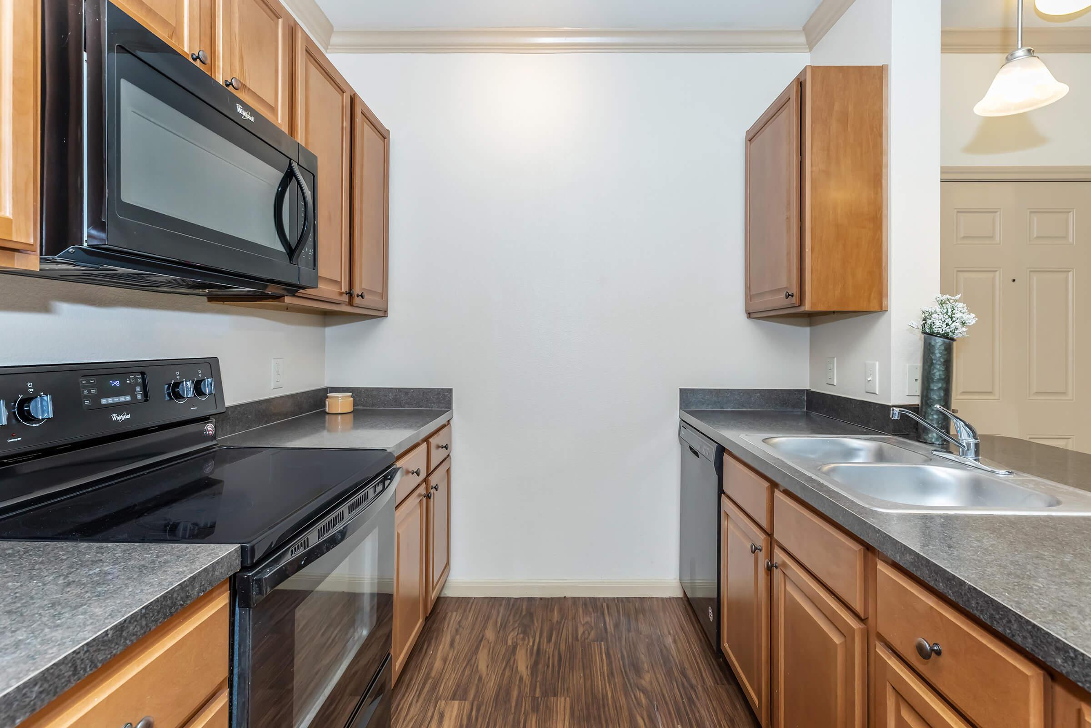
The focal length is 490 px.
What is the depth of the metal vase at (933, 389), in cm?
158.5
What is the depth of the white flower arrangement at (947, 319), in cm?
158.0
